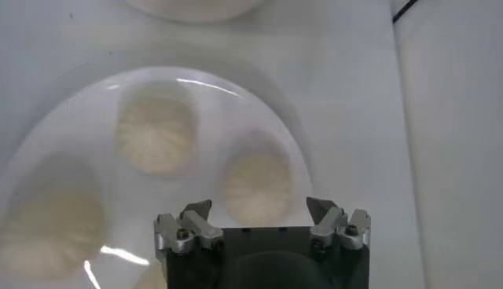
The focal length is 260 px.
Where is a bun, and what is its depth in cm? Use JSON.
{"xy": [258, 188], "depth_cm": 31.0}
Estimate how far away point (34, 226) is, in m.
0.250
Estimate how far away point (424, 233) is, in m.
0.353
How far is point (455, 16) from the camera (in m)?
0.301
